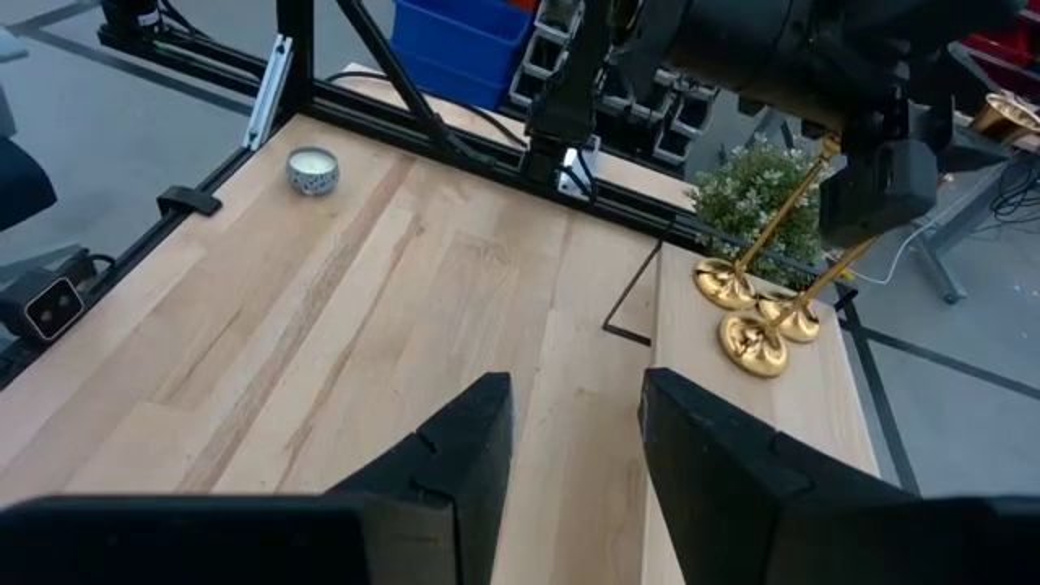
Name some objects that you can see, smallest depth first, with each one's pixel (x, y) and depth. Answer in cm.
wooden board: [814, 402]; 44.9 cm
gold candlestick: [756, 343]; 45.8 cm
gold candlestick: [723, 283]; 50.7 cm
black metal bracket: [845, 299]; 56.0 cm
wooden board: [345, 288]; 57.9 cm
black metal bracket: [179, 197]; 58.8 cm
green potted plant: [740, 197]; 61.6 cm
small patterned bowl: [312, 171]; 63.7 cm
wooden board: [619, 171]; 88.3 cm
blue plastic bin: [481, 39]; 218.0 cm
blue plastic bin: [452, 85]; 235.4 cm

